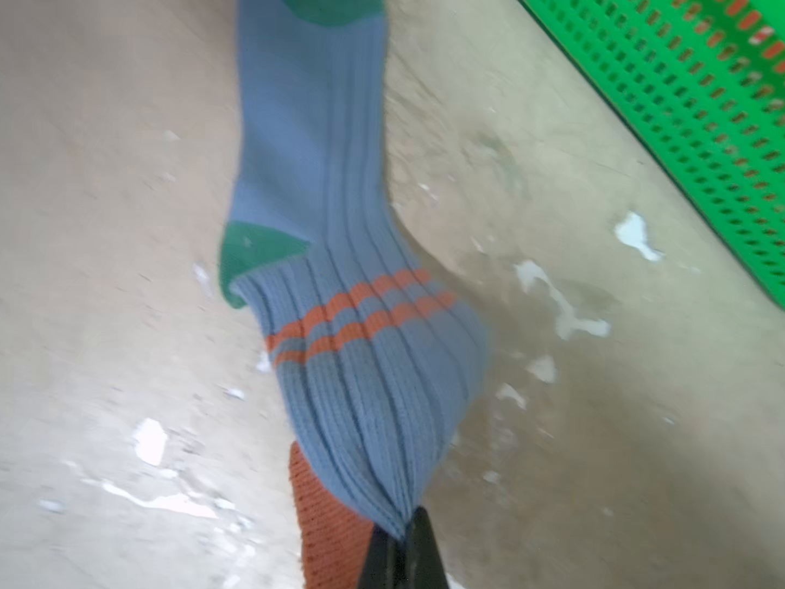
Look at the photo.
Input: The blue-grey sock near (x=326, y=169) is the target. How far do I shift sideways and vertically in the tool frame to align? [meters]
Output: The gripper should go 0.04 m left and 0.07 m up.
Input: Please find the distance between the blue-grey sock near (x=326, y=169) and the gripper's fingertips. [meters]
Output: About 0.16 m straight-line.
